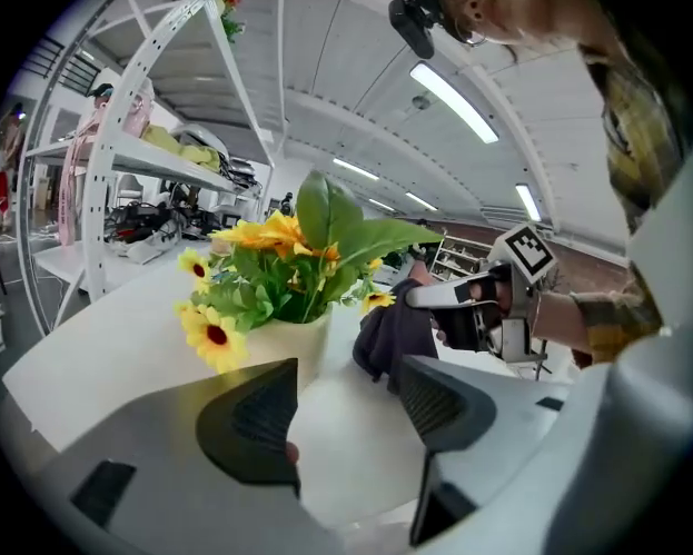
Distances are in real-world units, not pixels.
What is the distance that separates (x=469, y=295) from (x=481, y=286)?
0.018 meters

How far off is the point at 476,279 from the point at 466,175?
3984 mm

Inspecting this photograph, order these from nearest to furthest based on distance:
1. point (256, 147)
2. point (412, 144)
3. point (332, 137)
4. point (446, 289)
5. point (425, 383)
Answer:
point (425, 383) < point (446, 289) < point (256, 147) < point (412, 144) < point (332, 137)

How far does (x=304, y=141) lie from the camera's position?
12.007 ft

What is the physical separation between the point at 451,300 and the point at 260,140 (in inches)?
60.43

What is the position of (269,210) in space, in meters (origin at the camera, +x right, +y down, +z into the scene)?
(-2.467, -2.146, 4.944)

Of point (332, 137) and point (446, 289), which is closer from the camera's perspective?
point (446, 289)

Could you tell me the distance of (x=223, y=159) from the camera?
0.737 meters

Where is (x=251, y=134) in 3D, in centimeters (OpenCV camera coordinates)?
(-65.9, -99.7, 86.9)

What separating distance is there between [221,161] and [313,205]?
3.603 feet

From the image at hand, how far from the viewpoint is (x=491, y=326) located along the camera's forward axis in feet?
0.538

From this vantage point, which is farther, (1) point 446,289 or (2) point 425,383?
(1) point 446,289

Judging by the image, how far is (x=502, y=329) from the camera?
144mm

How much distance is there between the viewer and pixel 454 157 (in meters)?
2.345

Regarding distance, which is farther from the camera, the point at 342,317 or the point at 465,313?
the point at 342,317

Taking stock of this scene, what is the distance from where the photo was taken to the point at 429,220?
5.316 metres

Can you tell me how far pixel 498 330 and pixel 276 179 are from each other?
6.128 meters

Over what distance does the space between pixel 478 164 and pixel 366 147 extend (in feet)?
7.618

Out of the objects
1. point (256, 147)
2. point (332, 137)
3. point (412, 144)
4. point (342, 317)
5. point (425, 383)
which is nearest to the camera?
point (425, 383)

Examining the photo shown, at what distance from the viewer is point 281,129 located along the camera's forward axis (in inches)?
57.37

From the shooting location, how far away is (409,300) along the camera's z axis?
0.200 meters

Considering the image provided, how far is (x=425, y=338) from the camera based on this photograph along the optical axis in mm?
190

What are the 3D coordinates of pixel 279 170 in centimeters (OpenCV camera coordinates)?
(-215.7, -344.3, 470.0)
